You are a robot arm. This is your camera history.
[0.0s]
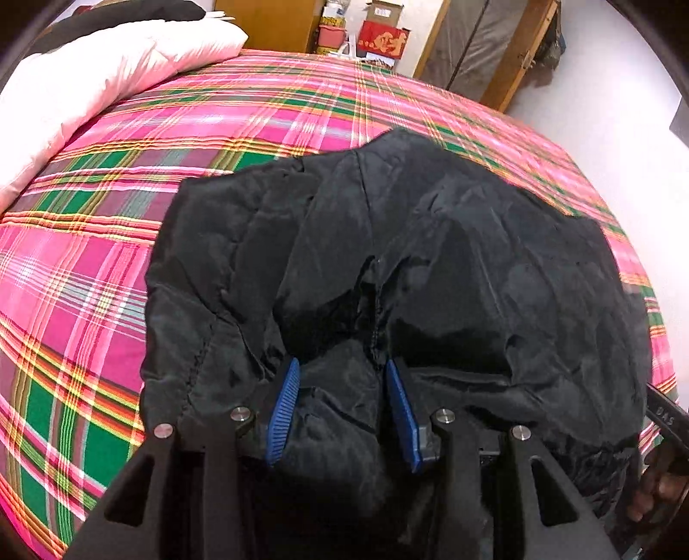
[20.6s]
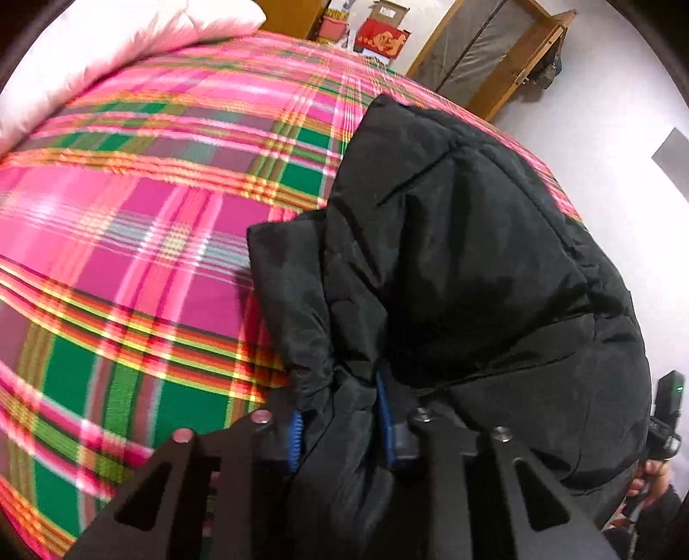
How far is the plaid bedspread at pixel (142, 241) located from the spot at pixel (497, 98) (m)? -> 2.490 metres
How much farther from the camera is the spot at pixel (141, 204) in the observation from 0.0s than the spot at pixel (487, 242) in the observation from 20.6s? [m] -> 0.076 metres
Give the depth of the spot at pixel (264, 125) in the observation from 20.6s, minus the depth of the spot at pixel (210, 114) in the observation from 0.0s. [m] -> -0.050 metres
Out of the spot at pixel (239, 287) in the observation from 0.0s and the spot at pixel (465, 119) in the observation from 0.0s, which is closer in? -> the spot at pixel (239, 287) in the observation from 0.0s
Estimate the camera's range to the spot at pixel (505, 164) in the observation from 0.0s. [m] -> 0.406 metres
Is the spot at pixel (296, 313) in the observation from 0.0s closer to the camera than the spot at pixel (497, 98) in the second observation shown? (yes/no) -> yes
